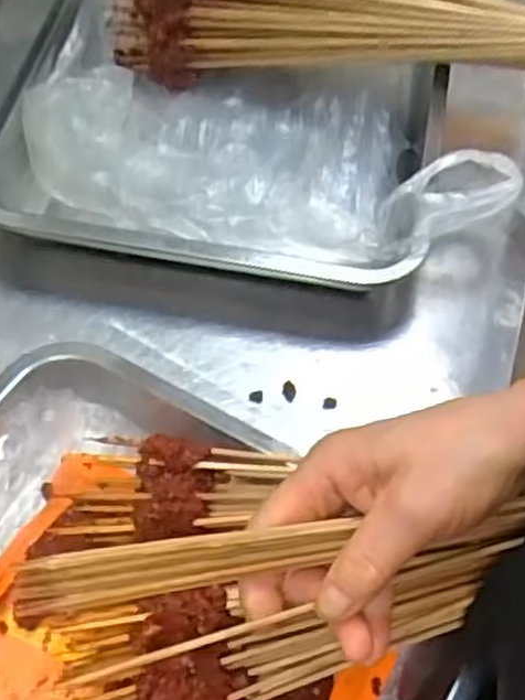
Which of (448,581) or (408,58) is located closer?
(448,581)

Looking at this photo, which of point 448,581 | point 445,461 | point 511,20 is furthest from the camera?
point 511,20

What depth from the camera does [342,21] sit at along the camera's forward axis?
1.894 feet

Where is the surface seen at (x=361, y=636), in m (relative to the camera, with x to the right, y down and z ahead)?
(0.038, 0.112, 0.301)

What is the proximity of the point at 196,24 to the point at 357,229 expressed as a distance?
0.21 meters

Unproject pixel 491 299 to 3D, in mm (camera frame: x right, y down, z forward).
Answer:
(153, -32, 541)

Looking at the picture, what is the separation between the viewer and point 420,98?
2.010ft

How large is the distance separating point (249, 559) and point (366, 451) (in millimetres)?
61

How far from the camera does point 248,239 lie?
51.0 centimetres

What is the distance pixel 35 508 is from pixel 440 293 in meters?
0.29

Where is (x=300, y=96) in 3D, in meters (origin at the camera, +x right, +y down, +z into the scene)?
(0.029, -0.186, 0.626)

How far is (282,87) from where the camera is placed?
62.5 centimetres

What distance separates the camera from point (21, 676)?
1.271 feet

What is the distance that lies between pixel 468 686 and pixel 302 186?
345 mm

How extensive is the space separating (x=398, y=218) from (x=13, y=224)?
238 mm

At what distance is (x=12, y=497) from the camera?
1.442 feet

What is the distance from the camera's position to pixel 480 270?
1.806ft

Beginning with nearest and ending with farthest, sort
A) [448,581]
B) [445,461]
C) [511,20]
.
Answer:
1. [445,461]
2. [448,581]
3. [511,20]

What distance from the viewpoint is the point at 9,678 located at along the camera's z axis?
1.269 ft

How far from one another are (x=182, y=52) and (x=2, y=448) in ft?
1.09

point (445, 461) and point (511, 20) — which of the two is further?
point (511, 20)

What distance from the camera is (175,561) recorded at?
0.945 feet
